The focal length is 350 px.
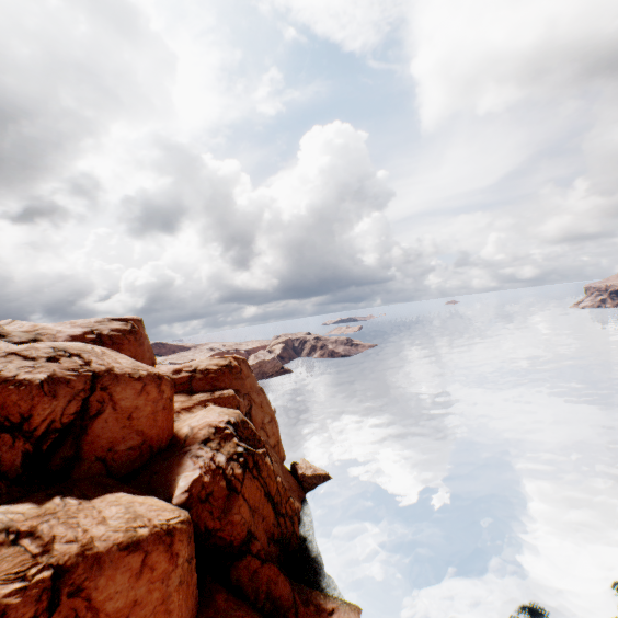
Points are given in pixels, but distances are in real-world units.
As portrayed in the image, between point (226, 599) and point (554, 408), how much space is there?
66009mm

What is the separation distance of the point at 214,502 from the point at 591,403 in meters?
70.3

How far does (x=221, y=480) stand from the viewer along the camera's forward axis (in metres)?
31.6

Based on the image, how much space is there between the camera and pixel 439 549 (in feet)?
119

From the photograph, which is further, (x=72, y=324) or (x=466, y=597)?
(x=72, y=324)

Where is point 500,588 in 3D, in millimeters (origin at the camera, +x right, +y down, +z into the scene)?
(16404, 24140, 30887)

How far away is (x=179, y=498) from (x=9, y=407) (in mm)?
14006

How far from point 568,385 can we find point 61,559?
91.2 m

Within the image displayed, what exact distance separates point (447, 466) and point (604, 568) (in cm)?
2120

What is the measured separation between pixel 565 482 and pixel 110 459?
51.5m

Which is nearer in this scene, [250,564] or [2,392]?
[2,392]

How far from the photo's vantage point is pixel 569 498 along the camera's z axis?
41.2 meters

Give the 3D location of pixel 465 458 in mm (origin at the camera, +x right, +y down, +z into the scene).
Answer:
(23326, 22521, 53305)

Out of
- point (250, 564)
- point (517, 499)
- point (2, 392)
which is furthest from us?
point (517, 499)

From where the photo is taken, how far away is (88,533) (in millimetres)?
20778

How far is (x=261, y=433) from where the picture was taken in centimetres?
5664

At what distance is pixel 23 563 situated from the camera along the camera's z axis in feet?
59.6

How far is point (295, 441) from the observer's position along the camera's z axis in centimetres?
6927

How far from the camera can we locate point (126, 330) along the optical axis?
41748mm

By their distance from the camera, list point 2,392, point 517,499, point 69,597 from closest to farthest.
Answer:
1. point 69,597
2. point 2,392
3. point 517,499

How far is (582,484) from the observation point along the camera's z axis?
4316 centimetres

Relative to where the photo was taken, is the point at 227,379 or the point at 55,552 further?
the point at 227,379

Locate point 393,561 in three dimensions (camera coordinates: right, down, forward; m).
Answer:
(8.42, 25.24, 35.61)
